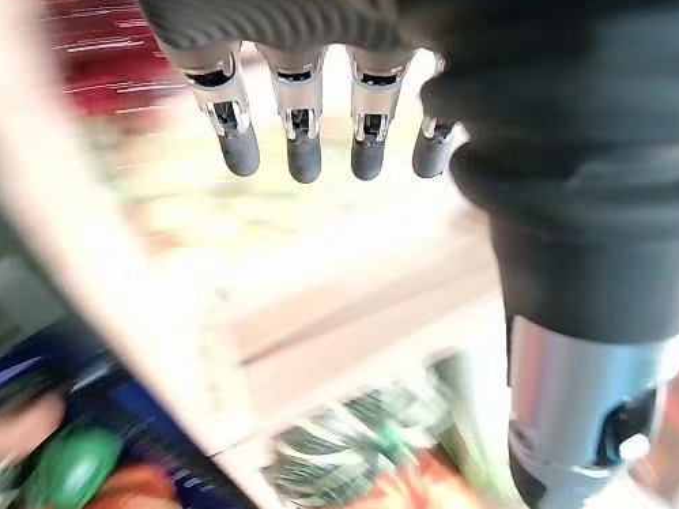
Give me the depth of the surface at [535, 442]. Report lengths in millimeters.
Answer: Its depth is about 74 millimeters.
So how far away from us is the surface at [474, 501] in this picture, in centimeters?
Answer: Approximately 54.8 centimeters.
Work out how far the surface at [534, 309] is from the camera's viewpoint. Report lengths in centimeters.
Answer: Maybe 6.3 centimeters.
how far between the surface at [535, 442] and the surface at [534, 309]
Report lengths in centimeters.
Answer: Best guess: 2.8 centimeters.
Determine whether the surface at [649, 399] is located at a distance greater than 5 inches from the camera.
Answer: No
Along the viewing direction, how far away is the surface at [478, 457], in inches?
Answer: Roughly 19.7 inches from the viewpoint.
